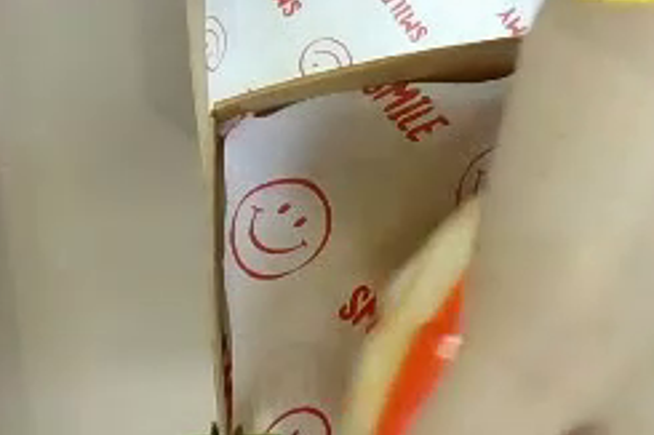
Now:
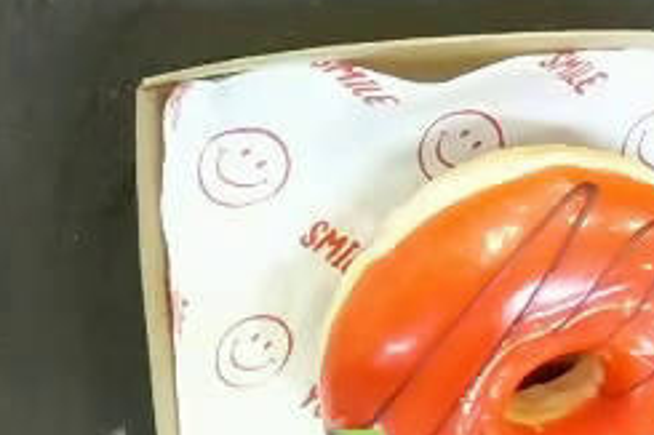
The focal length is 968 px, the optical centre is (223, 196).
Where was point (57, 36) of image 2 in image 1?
out of view
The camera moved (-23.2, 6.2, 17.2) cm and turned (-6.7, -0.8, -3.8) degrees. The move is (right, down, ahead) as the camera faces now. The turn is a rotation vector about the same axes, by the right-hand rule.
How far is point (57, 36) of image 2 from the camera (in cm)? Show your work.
In image 1: out of view, so can't triangulate
Depth: about 18.9 cm
